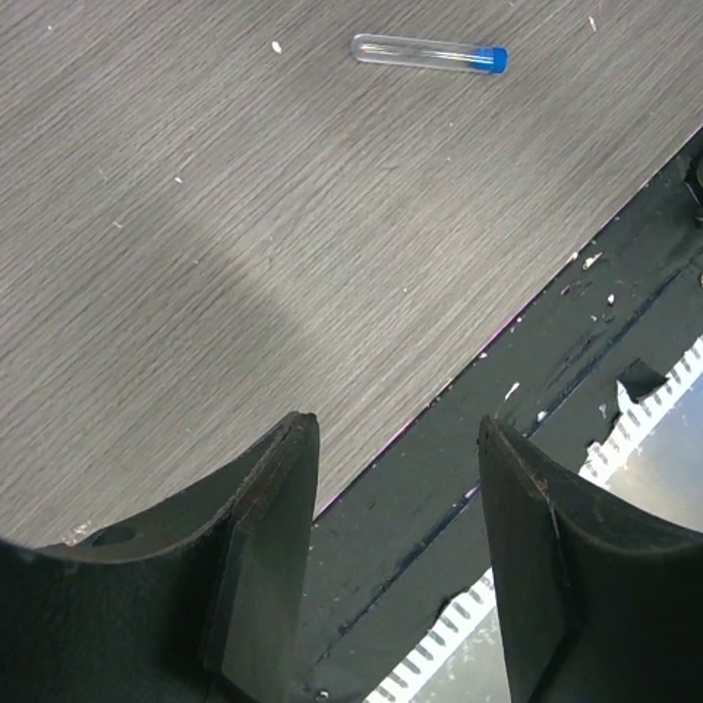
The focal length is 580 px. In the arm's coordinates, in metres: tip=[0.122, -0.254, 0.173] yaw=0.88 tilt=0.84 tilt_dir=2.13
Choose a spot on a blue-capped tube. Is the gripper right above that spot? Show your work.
Blue-capped tube: pixel (368, 47)
Spot straight below the gripper: (296, 362)
Error right in the image ≈ 0.037 m
Error up in the image ≈ 0.161 m
Image right, in the arm's axes = (cos(yaw), sin(yaw)) = (cos(0.88), sin(0.88)) = (0.637, 0.771)
Image up, in the arm's axes = (-sin(yaw), cos(yaw)) = (-0.771, 0.637)
Move = error right × image right + error up × image up = 0.037 × (0.637, 0.771) + 0.161 × (-0.771, 0.637) = (-0.101, 0.131) m
New position = tip + move = (0.122, -0.254) + (-0.101, 0.131) = (0.021, -0.123) m
Distance to move = √((-0.101)² + 0.131²) = 0.165 m
Lined up (within 0.02 m)? 0.165 ≥ 0.02, so no
